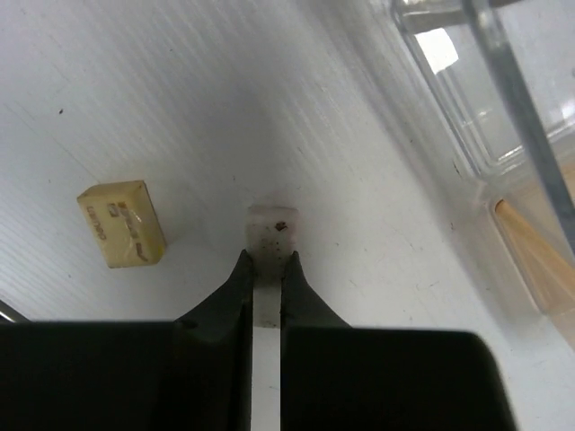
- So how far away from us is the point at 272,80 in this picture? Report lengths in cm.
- roughly 11.5cm
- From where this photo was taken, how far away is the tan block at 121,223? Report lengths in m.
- roughly 0.131m
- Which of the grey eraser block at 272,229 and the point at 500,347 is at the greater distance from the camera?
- the point at 500,347
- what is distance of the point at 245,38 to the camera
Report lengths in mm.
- roughly 109mm
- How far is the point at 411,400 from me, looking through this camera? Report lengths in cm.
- roughly 2.9cm
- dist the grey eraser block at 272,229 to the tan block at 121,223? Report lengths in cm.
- roughly 5.7cm
